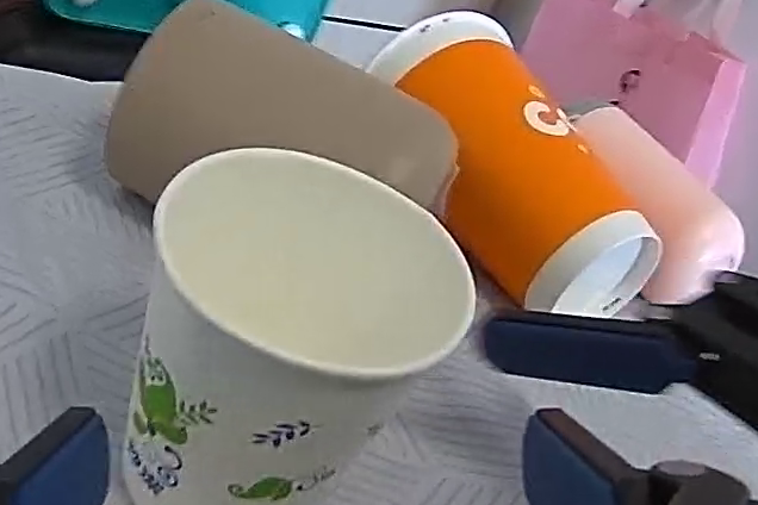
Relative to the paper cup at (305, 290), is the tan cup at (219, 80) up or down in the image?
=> up
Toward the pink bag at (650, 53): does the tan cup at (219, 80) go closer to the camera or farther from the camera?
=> farther
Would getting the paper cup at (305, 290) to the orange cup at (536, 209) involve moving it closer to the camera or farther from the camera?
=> farther
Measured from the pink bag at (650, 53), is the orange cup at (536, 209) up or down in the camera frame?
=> down
